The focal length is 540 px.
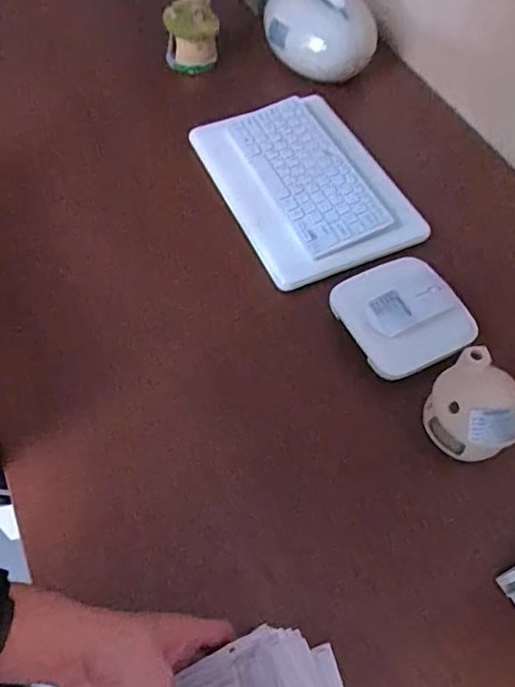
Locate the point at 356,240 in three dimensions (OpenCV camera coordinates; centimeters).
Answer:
(12.6, -13.2, 69.4)

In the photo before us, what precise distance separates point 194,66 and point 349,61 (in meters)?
0.269

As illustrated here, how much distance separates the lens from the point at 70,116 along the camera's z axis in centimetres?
63.9

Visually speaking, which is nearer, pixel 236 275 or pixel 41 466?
pixel 41 466

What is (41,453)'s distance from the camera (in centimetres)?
59.6

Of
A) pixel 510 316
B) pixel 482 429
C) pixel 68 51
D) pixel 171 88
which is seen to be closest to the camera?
pixel 482 429

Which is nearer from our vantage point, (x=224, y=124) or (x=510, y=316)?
(x=510, y=316)

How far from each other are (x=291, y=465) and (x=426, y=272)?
10.58 inches

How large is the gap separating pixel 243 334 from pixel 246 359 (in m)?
0.034

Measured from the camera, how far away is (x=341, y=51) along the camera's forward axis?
2.843 feet

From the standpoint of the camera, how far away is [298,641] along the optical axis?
0.453 m

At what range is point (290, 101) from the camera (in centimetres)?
81.1

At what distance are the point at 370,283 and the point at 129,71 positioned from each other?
39.6 cm

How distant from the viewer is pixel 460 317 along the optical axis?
60.4 cm

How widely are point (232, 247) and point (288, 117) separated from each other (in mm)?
235

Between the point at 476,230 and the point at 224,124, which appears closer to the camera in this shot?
the point at 476,230

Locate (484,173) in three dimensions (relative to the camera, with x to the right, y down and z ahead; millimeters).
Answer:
(302, -226, 721)

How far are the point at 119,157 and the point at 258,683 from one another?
2.082 feet

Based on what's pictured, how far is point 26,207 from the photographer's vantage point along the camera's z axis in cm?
84.2

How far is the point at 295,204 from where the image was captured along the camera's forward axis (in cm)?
72.1

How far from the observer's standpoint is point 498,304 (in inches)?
27.14

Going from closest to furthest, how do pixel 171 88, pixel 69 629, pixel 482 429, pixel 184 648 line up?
1. pixel 69 629
2. pixel 184 648
3. pixel 482 429
4. pixel 171 88

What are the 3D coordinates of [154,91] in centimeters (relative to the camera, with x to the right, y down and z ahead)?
(-13.8, -34.1, 73.2)
